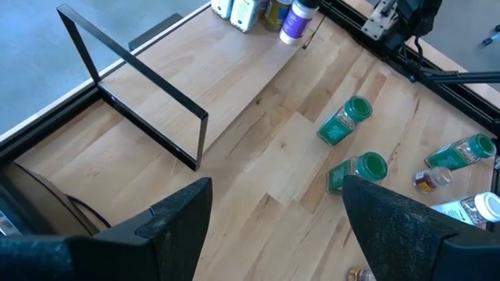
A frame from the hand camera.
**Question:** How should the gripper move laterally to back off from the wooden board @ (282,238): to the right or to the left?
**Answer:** left

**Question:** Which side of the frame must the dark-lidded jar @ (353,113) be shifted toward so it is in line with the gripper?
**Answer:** left

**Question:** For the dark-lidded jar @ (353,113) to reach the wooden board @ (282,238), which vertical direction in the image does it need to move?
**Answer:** down

